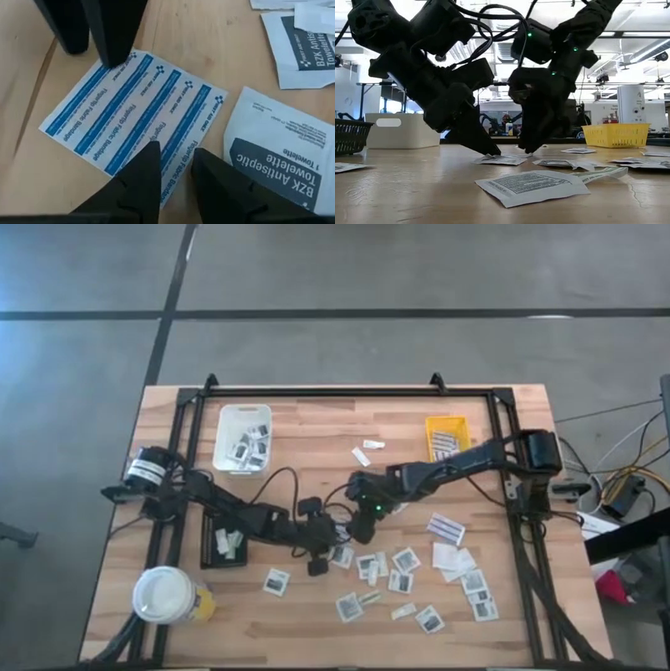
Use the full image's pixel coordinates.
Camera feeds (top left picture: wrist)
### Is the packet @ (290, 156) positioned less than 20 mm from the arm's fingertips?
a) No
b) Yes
a

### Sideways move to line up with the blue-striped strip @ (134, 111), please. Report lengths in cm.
left: 1.9 cm

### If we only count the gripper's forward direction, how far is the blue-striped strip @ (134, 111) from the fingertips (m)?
0.021 m

